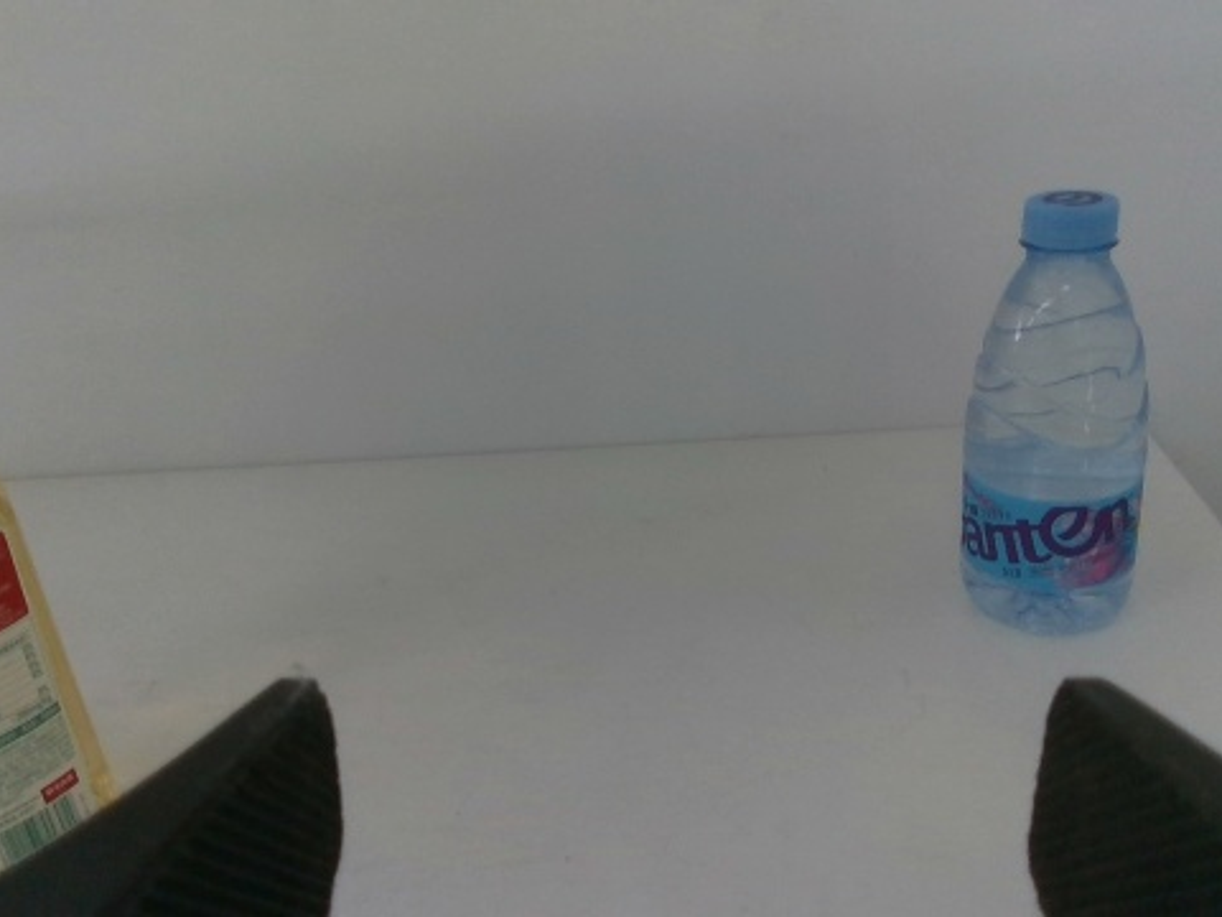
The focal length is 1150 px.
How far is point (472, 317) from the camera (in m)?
0.613
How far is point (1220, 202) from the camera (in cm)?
56.4
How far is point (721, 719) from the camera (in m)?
0.416
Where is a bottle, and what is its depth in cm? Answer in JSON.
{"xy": [1060, 393], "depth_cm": 41.4}
